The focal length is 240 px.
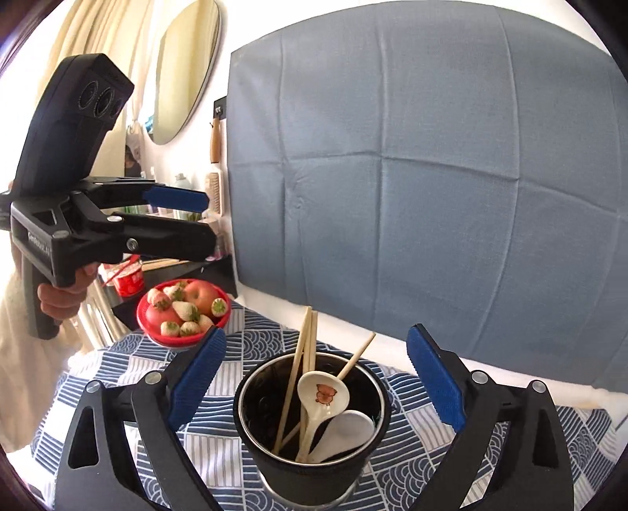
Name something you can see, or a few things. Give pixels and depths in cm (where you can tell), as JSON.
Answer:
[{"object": "steel cup", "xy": [310, 469], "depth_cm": 9.6}, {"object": "patterned tabletop", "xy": [412, 484]}, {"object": "grey backdrop", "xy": [424, 165], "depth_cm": 29.3}]

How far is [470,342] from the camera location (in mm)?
326

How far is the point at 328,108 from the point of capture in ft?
1.126

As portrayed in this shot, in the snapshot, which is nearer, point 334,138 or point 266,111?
point 334,138

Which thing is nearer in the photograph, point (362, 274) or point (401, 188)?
point (401, 188)

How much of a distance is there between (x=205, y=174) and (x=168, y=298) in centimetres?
37.3

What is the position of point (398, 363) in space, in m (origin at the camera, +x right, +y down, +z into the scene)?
(0.144, 0.171, 0.366)

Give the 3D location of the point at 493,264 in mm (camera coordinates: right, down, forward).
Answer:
(257, 3, 274)

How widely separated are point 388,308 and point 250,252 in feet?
1.122

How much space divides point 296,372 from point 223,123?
1.863 feet

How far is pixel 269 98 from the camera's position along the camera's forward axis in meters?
0.397

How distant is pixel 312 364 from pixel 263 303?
1.384 ft

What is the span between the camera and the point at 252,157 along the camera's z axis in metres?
0.471

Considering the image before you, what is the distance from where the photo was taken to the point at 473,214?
0.898 ft

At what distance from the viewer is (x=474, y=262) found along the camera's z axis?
29.2 cm

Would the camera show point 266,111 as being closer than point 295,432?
No

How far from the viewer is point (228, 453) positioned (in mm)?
212

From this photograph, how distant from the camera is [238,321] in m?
0.463
